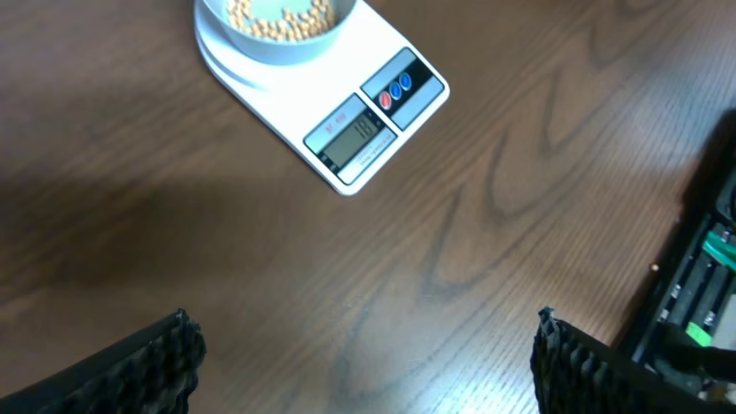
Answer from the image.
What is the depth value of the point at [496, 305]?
0.330 metres
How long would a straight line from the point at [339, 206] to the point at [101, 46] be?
0.248 metres
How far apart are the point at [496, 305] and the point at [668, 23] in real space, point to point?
0.435 metres
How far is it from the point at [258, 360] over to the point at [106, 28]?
0.313 metres
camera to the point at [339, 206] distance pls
0.324 metres
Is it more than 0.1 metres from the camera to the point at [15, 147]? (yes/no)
yes
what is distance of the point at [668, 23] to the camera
0.465 metres
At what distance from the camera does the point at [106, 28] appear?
0.324 metres
